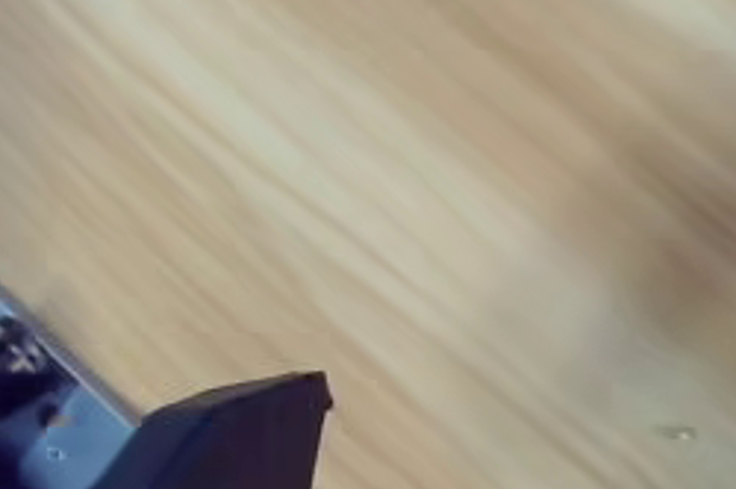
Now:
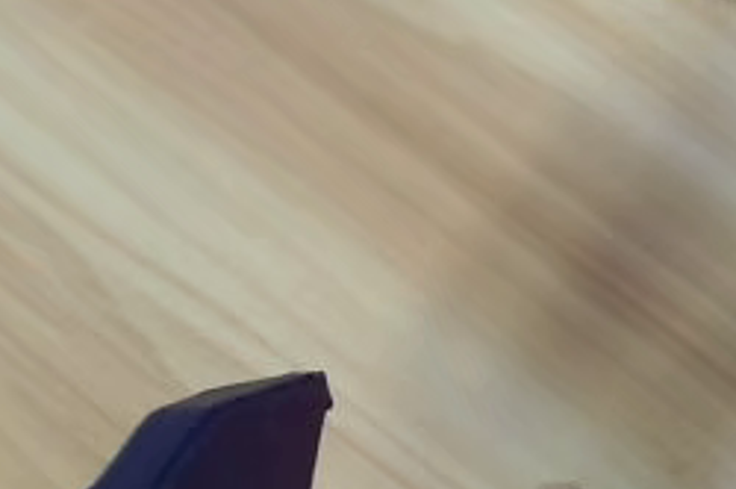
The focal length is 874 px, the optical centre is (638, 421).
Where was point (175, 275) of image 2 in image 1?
[320, 209]
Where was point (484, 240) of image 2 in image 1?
[612, 185]
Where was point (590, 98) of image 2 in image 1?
[723, 50]
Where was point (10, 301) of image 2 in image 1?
[170, 229]
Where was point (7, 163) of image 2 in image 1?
[173, 99]
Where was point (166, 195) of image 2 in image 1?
[316, 134]
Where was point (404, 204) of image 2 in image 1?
[538, 149]
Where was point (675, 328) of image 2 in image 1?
out of view
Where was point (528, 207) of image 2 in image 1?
[657, 155]
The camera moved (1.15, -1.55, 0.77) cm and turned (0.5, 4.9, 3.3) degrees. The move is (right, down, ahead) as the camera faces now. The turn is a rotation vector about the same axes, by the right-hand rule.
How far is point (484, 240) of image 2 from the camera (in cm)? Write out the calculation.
Match in image 1: (612, 185)
Lens distortion: small
Corrected for the turn = (612, 185) rotated by (-0.5, -4.9, -3.3) degrees = (524, 196)
Parallax in y = 196 − 240 = -44 px
Pixels from centre = 196 − 421 = -225 px
Depth = (focal length × move down − pixels from centre × move ahead) / parallax = (874 × (-1.55) − (-225) × 0.77) / (-44) = (-1354.7 − (-173.25)) / (-44) = -1181.45 / (-44) = 26.9 cm
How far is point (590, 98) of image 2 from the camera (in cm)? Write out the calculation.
Match in image 1: (723, 50)
Lens distortion: small
Corrected for the turn = (723, 50) rotated by (-0.5, -4.9, -3.3) degrees = (627, 58)
Parallax in y = 58 − 98 = -40 px
Pixels from centre = 58 − 421 = -363 px
Depth = (focal length × move down − pixels from centre × move ahead) / parallax = (874 × (-1.55) − (-363) × 0.77) / (-40) = (-1354.7 − (-279.51)) / (-40) = -1075.19 / (-40) = 26.9 cm
